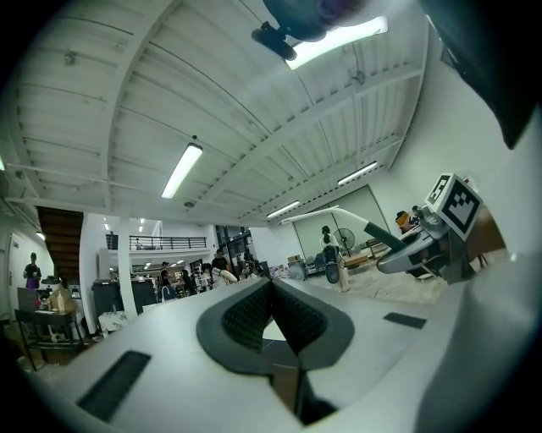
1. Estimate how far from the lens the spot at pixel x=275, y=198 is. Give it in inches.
Estimated at 152.2 in.
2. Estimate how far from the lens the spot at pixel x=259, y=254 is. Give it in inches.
Estimated at 213.2 in.
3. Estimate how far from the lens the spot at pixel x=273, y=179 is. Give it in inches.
Estimated at 114.1 in.
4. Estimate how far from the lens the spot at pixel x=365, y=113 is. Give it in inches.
Estimated at 61.1 in.
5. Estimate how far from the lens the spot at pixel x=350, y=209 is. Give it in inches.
Estimated at 172.8 in.
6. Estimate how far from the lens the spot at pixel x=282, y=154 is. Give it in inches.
Estimated at 85.6 in.
